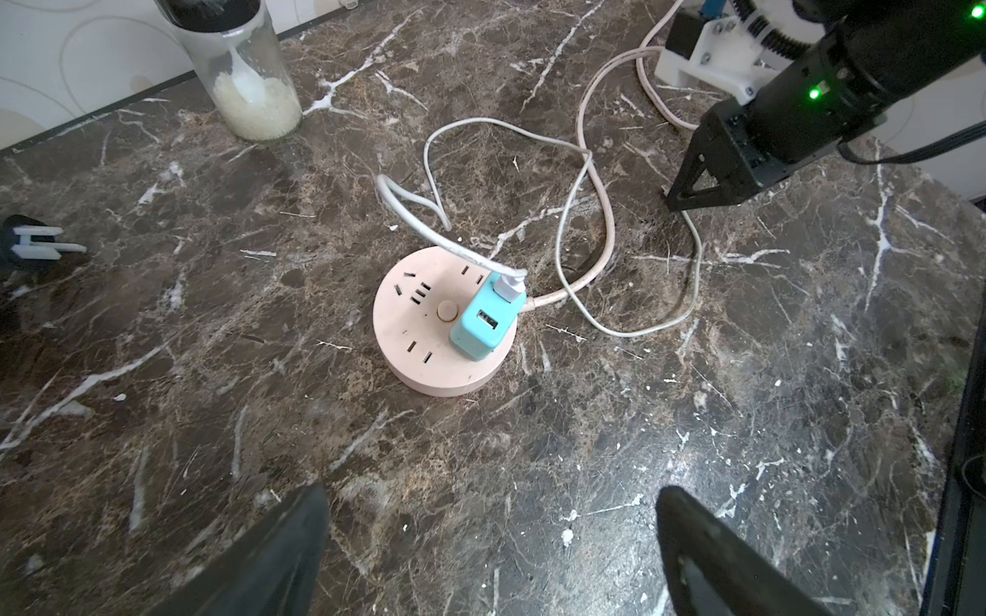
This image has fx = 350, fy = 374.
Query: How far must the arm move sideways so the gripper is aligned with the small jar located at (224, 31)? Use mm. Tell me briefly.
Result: Probably 180 mm left.
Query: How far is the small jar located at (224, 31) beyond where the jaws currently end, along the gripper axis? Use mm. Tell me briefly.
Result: Looks like 226 mm.
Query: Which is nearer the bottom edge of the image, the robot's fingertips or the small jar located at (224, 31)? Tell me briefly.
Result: The robot's fingertips are closer to the bottom edge than the small jar located at (224, 31).
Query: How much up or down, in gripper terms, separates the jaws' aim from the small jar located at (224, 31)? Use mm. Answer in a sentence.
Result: That's 138 mm up, gripper frame.
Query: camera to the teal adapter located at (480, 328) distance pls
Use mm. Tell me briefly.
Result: Roughly 189 mm.
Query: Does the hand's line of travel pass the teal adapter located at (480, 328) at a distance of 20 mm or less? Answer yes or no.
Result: yes
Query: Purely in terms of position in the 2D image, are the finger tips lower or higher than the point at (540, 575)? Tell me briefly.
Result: The finger tips are higher in the 2D image.
